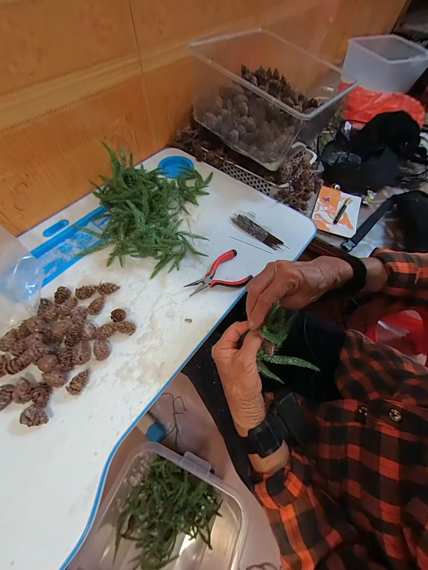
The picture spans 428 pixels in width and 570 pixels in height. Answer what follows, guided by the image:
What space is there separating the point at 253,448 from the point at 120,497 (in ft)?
2.327

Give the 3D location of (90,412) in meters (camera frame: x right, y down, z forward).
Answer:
(-0.179, 0.185, 0.326)

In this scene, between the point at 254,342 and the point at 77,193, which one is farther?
the point at 77,193

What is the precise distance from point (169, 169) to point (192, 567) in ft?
3.921

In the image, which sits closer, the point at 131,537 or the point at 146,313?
the point at 146,313

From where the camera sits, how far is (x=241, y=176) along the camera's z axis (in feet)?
2.058

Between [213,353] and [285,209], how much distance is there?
0.390m

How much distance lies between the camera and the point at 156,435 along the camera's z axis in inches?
31.90

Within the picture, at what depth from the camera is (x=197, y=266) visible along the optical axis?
1.501 feet

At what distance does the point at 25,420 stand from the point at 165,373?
0.621 ft

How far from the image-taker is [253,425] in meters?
0.301

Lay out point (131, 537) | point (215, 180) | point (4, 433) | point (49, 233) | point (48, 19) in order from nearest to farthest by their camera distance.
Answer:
point (4, 433)
point (48, 19)
point (49, 233)
point (215, 180)
point (131, 537)

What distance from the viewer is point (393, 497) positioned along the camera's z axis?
236 millimetres

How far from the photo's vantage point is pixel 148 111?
57.5 cm

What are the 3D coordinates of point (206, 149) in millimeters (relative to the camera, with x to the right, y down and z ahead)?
(-21, -380, 633)

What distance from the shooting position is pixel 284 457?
0.293m

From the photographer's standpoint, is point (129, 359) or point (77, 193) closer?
point (129, 359)

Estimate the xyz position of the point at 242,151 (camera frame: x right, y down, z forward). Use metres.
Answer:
(0.069, -0.319, 0.536)

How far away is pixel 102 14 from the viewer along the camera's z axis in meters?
0.383

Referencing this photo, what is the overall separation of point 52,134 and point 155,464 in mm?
895

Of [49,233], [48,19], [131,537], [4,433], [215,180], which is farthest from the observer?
[131,537]

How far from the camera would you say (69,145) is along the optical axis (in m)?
0.453

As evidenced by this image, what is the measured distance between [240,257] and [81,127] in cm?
41.2
